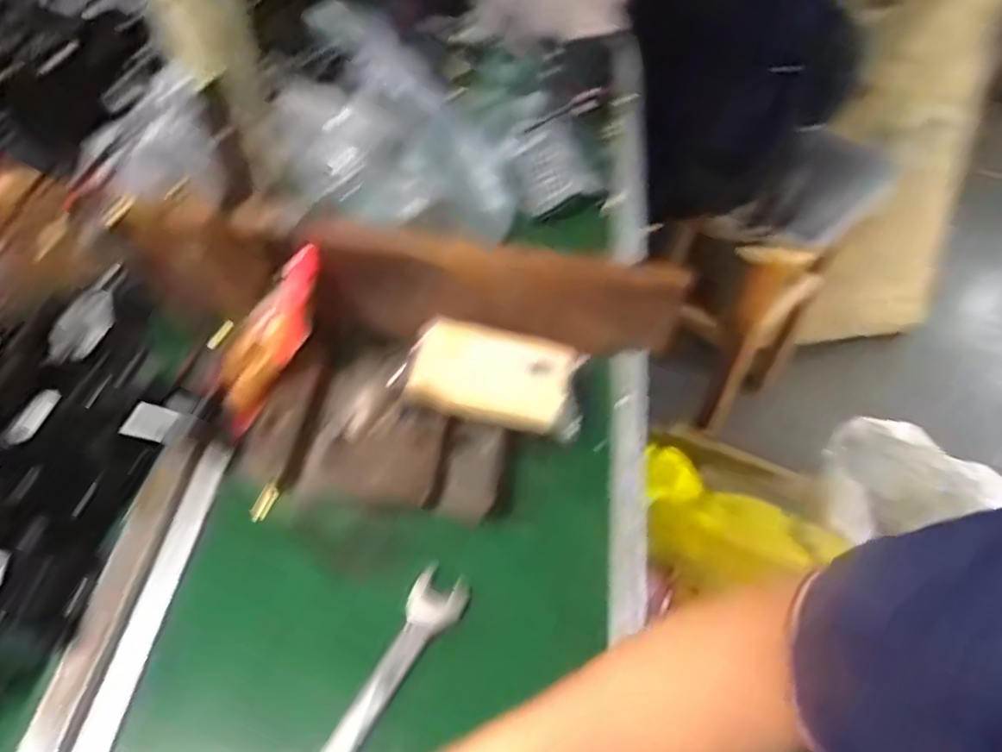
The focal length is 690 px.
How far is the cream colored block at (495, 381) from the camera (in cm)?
44.9
